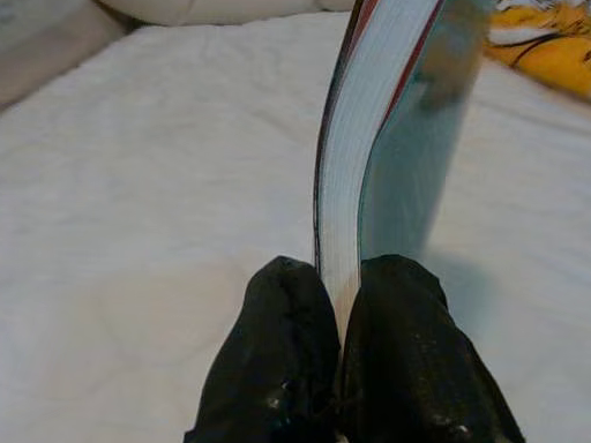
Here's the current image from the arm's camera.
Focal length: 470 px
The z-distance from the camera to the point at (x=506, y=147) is 0.480 m.
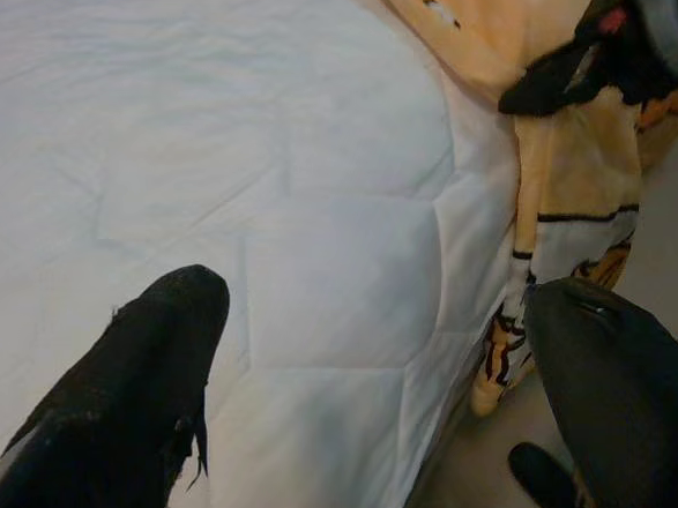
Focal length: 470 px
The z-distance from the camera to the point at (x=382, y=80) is 0.346 m.
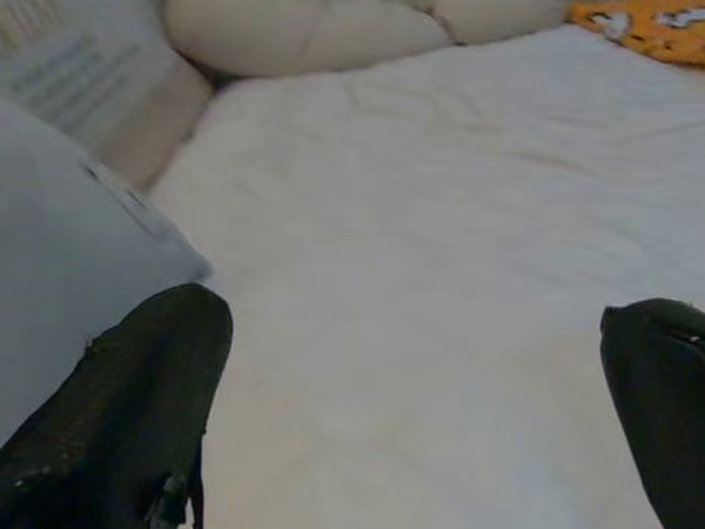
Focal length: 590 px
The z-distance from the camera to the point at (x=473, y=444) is 0.336 m.
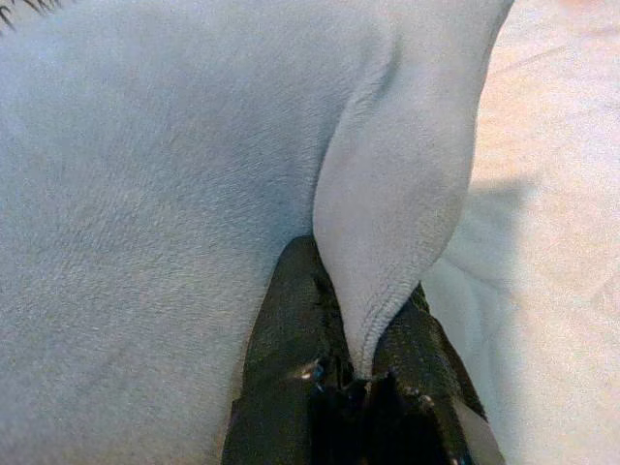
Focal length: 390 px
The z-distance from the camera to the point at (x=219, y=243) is 0.085 m.
